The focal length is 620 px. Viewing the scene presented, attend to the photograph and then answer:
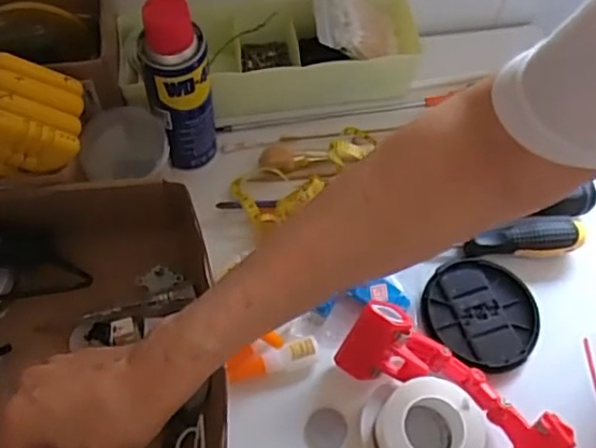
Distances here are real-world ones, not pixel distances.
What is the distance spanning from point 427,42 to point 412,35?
28 millimetres

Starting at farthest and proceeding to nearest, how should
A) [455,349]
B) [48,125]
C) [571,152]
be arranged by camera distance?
[455,349] > [48,125] > [571,152]

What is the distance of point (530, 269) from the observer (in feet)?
1.748

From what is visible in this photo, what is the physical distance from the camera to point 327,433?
466 millimetres

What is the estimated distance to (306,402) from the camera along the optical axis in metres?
0.476

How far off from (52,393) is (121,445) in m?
0.047

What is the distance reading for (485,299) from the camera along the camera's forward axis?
1.689ft

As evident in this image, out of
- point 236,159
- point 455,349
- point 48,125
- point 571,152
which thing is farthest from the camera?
point 236,159

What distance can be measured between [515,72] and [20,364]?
0.410 m

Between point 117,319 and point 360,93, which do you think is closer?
point 117,319

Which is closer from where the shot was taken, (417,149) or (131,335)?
(417,149)

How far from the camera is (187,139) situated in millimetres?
516

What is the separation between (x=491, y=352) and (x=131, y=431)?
0.950ft

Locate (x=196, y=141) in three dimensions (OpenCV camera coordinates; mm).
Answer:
(-87, -70, 524)

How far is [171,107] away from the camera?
47.4 cm

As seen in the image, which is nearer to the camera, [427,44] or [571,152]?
[571,152]

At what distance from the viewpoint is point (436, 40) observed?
653 millimetres

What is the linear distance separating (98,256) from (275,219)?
0.154 m

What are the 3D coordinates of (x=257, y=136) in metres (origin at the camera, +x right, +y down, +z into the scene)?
(-0.038, -0.082, 0.575)

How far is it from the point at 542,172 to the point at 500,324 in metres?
0.211

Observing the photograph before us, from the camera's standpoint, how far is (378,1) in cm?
59.1

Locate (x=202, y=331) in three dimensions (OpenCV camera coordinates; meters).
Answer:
(-0.050, 0.055, 0.321)

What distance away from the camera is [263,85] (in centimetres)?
54.9
